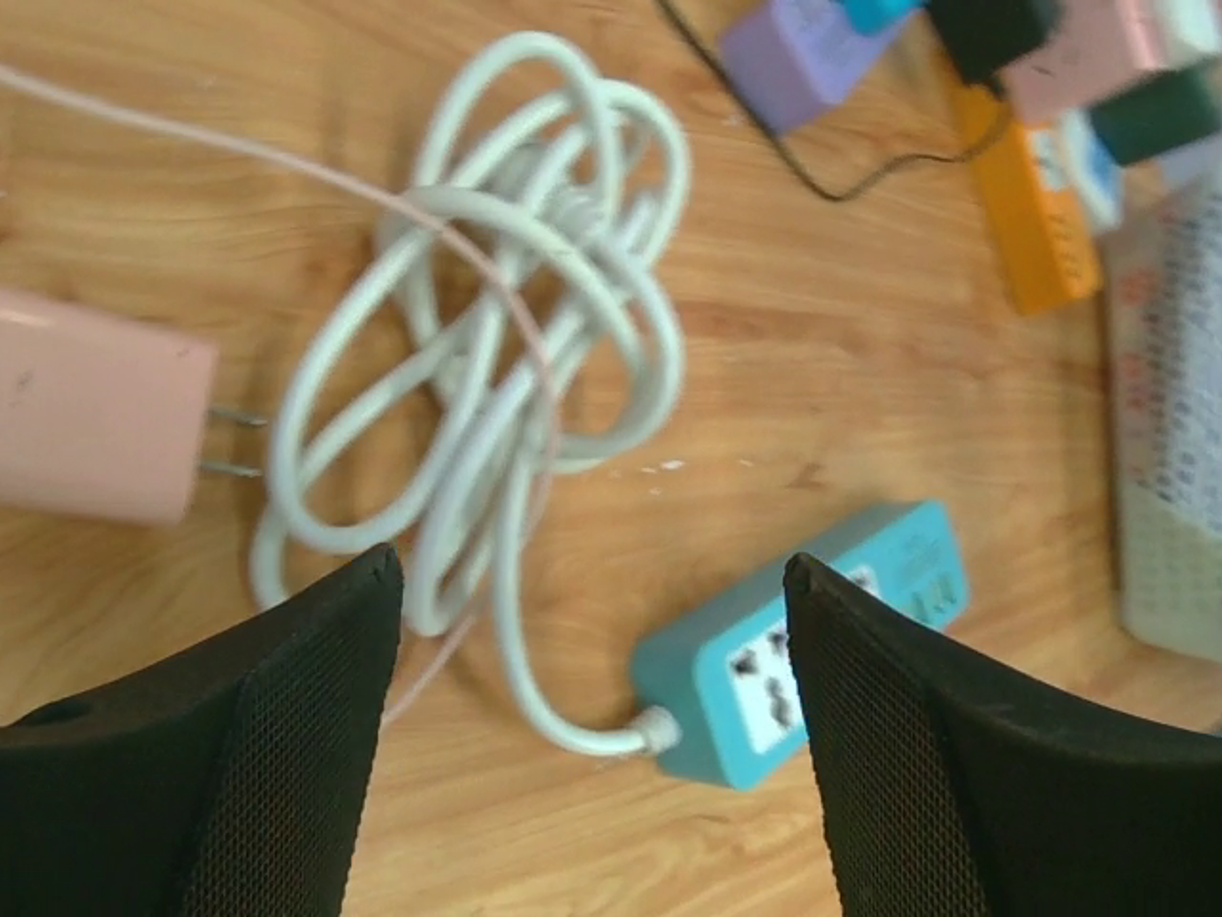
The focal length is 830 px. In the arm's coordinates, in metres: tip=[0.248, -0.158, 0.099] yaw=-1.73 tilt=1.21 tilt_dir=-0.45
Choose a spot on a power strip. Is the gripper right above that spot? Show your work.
Power strip: pixel (713, 673)
Where the gripper would land: (417, 593)
Gap right in the image ≈ 0.095 m
Gap up in the image ≈ -0.019 m
Image right, in the arm's axes = (cos(yaw), sin(yaw)) = (cos(-1.73), sin(-1.73)) = (-0.159, -0.987)
Image up, in the arm's axes = (-sin(yaw), cos(yaw)) = (0.987, -0.159)
Move = gap right × image right + gap up × image up = 0.095 × (-0.159, -0.987) + (-0.019) × (0.987, -0.159) = (-0.034, -0.091) m
Target = tip + move = (0.248, -0.158) + (-0.034, -0.091) = (0.214, -0.249) m
Length of the move = √((-0.034)² + (-0.091)²) = 0.097 m
Lined up (within 0.02 m)? 0.097 ≥ 0.02, so no
